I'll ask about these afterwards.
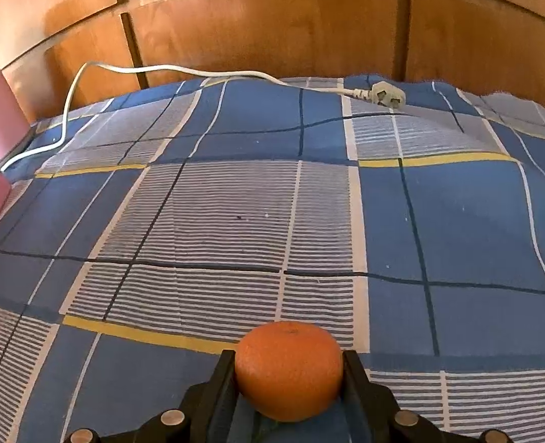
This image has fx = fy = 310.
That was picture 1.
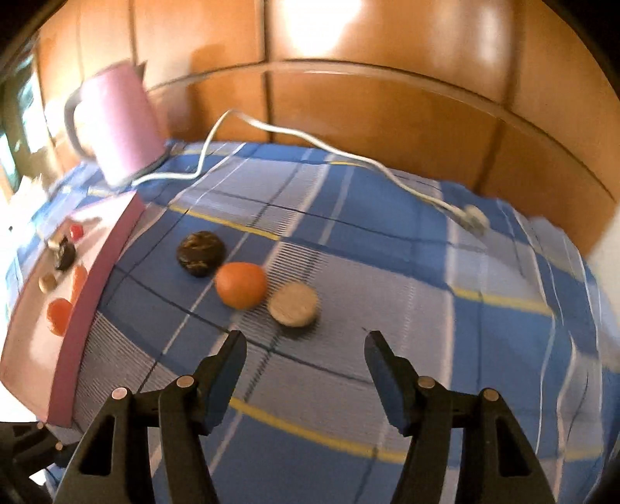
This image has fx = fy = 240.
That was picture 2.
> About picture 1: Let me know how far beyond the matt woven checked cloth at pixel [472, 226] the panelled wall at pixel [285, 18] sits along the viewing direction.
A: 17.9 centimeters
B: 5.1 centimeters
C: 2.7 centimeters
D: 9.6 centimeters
A: 17.9 centimeters
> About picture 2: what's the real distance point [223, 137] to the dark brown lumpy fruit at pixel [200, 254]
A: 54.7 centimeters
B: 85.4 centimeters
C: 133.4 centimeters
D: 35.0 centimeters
D: 35.0 centimeters
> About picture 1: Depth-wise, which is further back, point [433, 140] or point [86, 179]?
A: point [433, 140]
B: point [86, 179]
B: point [86, 179]
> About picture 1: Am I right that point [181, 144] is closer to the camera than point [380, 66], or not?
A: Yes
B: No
A: Yes
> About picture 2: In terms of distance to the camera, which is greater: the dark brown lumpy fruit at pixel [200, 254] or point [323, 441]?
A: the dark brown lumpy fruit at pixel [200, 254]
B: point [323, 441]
A: the dark brown lumpy fruit at pixel [200, 254]
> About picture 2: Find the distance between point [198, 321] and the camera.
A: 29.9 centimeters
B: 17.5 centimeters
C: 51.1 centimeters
B: 17.5 centimeters
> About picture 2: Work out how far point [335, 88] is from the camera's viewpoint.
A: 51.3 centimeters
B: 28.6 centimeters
B: 28.6 centimeters
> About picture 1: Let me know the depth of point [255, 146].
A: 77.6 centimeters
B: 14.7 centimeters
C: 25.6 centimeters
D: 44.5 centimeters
C: 25.6 centimeters
